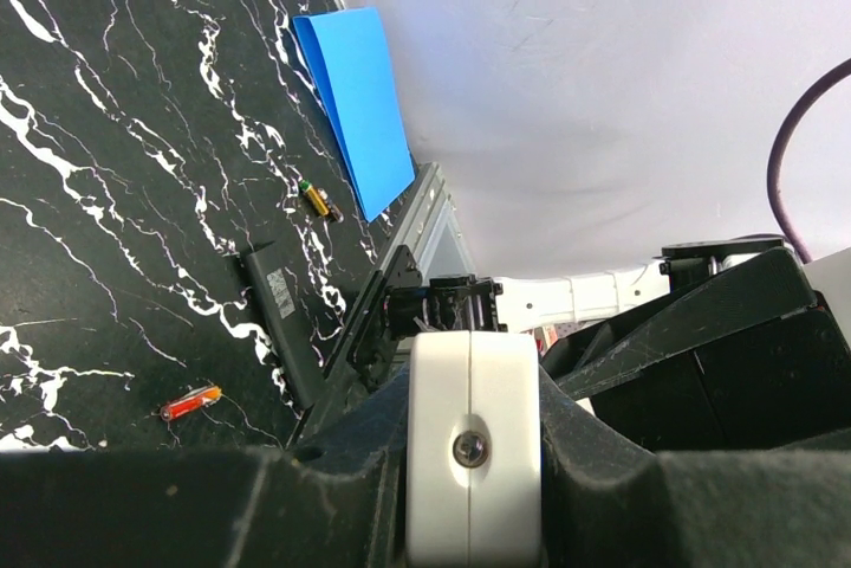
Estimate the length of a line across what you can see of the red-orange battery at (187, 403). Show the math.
Physical size ≈ 4.3 cm
Endpoints: (160, 414), (220, 390)
Size in the image = √((220 - 160)² + (414 - 390)²) = 65 px
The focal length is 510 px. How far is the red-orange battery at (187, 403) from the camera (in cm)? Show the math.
Depth = focal length × physical size / size in the image = 510 × 4.3 / 65 = 33.7 cm
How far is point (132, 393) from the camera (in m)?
0.328
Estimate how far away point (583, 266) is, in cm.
91.2
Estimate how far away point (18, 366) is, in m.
0.270
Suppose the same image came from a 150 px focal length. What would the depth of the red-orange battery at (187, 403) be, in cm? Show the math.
Depth = focal length × physical size / size in the image = 150 × 4.3 / 65 = 9.9 cm
